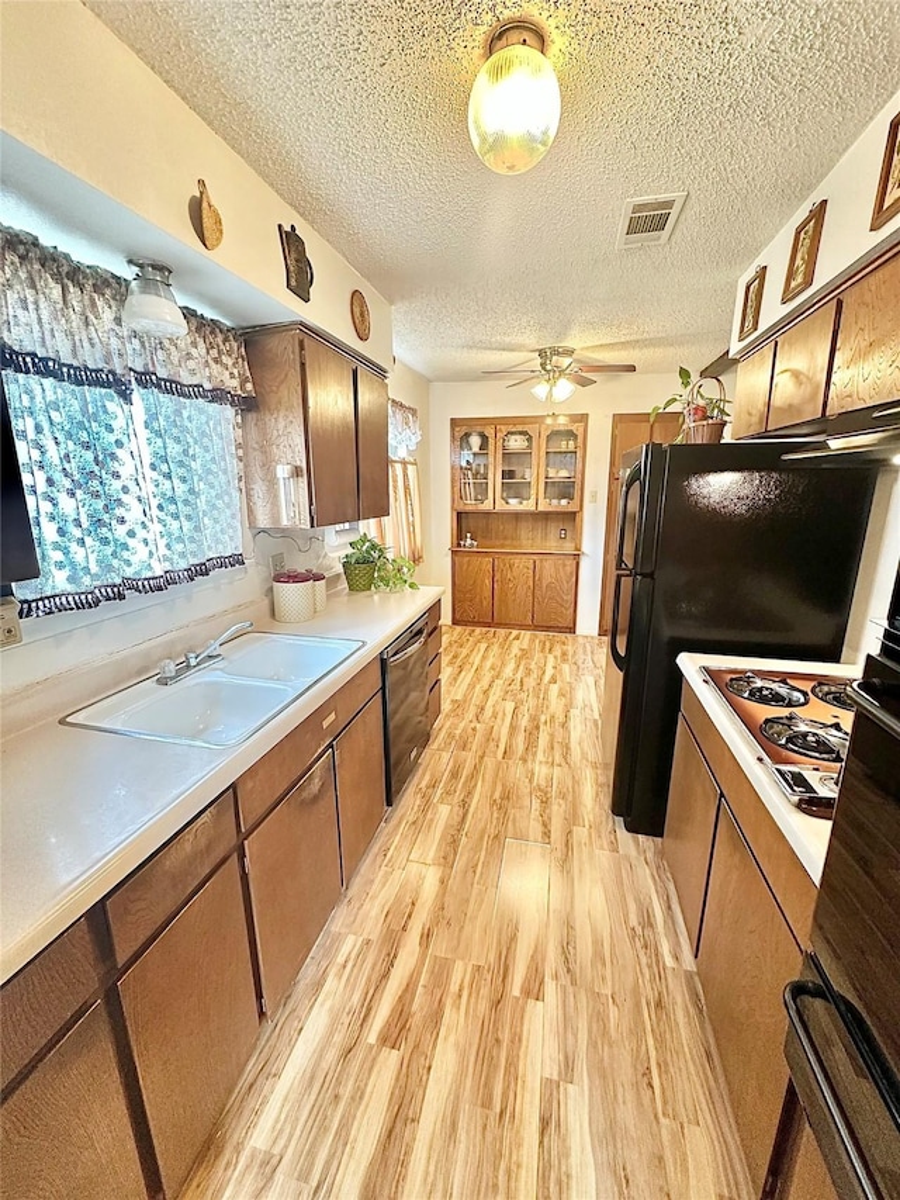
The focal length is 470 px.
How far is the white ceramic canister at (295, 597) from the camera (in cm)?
213.9
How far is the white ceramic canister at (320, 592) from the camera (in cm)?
226.3
